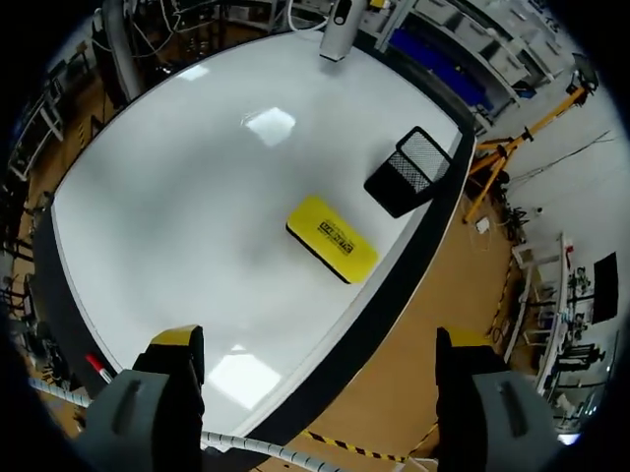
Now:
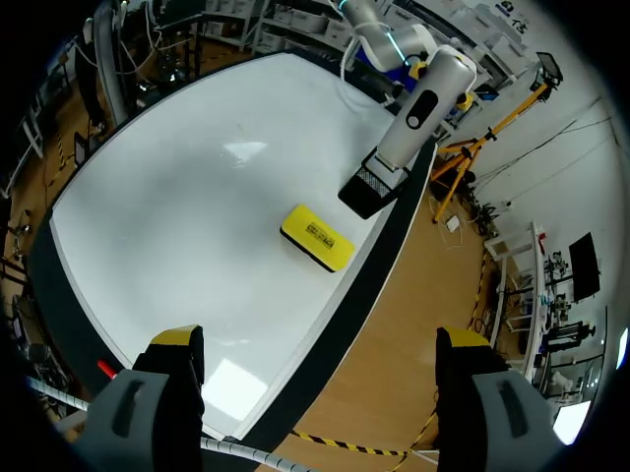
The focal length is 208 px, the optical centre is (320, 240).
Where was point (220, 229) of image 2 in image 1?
[214, 221]
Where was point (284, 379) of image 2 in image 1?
[277, 400]
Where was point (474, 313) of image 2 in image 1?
[494, 321]
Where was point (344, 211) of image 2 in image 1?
[369, 207]
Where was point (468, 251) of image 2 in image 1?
[494, 255]
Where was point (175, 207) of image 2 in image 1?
[168, 194]
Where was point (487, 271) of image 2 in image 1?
[512, 279]
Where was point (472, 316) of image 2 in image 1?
[492, 324]
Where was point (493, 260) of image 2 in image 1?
[519, 267]
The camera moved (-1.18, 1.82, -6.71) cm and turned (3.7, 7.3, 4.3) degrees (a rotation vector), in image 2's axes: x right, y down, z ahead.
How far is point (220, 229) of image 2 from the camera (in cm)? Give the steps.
Match in image 1: (214, 221)
Lens distortion: too large to triangulate
Depth: about 28.1 cm
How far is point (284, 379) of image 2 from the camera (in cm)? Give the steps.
Match in image 1: (277, 400)
Lens distortion: too large to triangulate
Depth: about 24.4 cm
